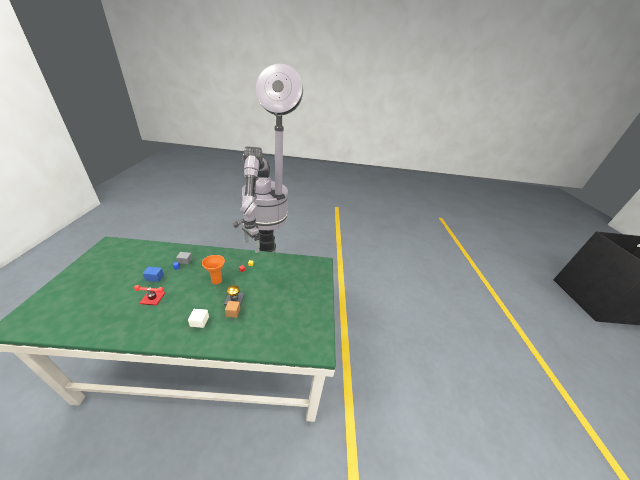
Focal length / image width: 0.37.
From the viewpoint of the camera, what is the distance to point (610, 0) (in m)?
4.23

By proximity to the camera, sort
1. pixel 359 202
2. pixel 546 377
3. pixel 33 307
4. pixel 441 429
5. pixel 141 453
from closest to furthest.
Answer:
pixel 33 307 < pixel 141 453 < pixel 441 429 < pixel 546 377 < pixel 359 202

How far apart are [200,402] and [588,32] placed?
7.78m

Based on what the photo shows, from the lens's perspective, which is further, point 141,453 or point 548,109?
point 548,109

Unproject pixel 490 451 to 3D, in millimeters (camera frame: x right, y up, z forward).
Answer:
(1087, -1348, 1622)

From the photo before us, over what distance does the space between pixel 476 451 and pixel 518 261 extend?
103.32 inches

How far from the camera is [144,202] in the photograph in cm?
359.9

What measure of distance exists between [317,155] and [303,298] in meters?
4.90

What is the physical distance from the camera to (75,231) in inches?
115.70

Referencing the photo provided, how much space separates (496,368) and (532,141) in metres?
5.69

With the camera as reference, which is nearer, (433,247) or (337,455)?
(337,455)

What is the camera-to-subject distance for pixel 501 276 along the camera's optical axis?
307.7 centimetres

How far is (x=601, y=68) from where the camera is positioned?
15.649 ft

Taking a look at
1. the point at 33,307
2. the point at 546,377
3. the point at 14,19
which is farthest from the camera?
the point at 14,19

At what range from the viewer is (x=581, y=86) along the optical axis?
4.94 m

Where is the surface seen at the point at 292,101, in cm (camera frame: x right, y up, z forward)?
(-15.5, 78.3, 143.8)

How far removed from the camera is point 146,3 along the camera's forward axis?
14.399ft

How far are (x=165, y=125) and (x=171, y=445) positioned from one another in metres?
6.02

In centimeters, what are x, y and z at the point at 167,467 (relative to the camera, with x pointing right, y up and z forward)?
(-84.3, -125.8, 140.7)

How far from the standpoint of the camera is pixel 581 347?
2.35 m

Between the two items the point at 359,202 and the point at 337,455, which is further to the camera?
the point at 359,202

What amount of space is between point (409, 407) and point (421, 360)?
16.00 inches

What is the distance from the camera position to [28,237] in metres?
2.61
